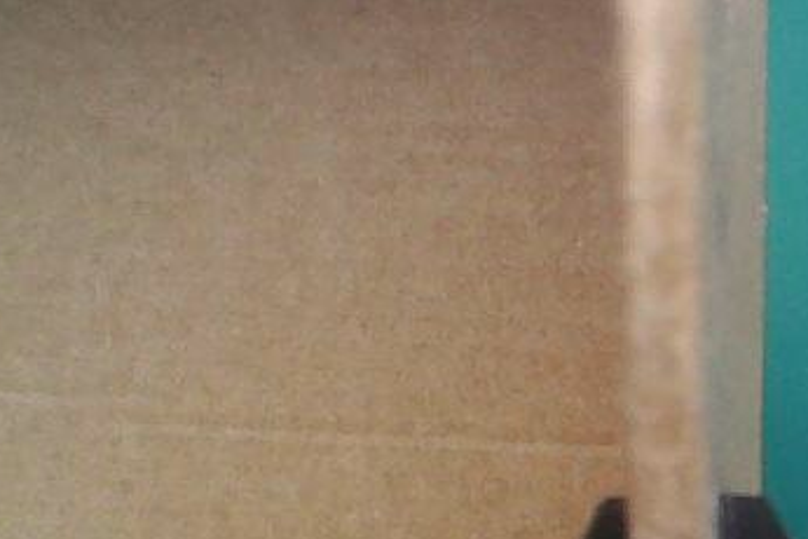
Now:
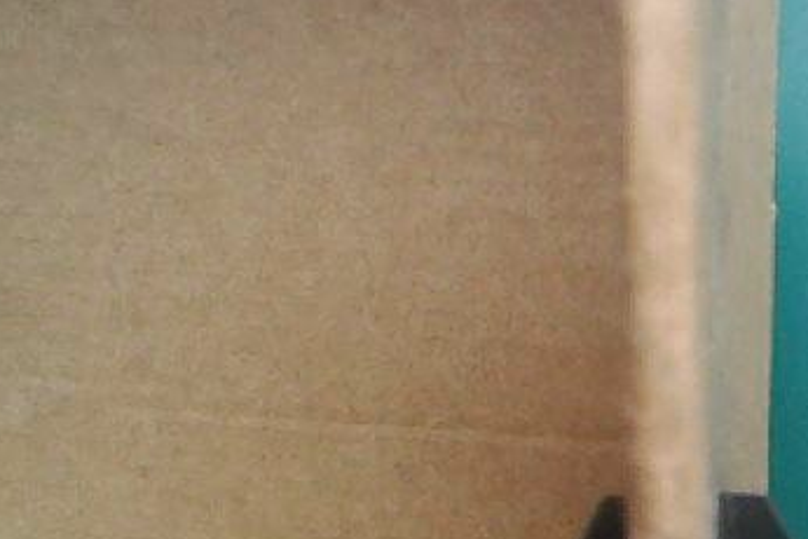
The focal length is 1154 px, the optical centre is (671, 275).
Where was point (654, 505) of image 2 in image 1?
moved
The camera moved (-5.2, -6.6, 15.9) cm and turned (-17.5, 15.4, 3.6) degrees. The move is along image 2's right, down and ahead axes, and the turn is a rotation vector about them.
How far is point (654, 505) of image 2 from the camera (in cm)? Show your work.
Same point in image 1: it moved, so can't triangulate
Depth ≈ 8.0 cm
